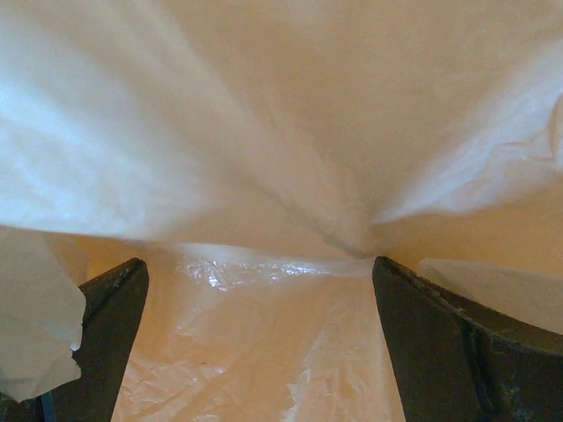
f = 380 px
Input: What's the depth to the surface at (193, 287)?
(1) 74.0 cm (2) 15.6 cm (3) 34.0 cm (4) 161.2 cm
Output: 2
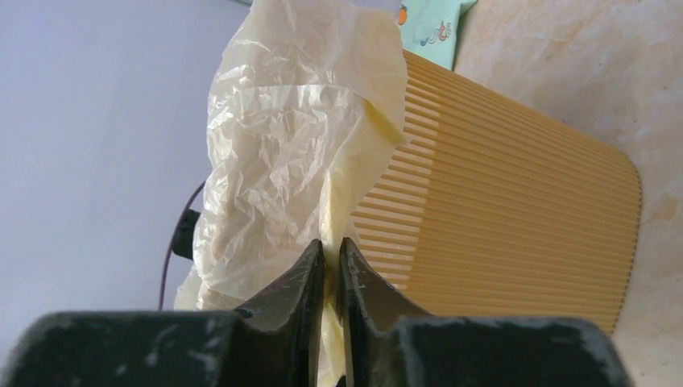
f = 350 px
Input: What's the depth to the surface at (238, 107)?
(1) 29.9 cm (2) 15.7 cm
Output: 2
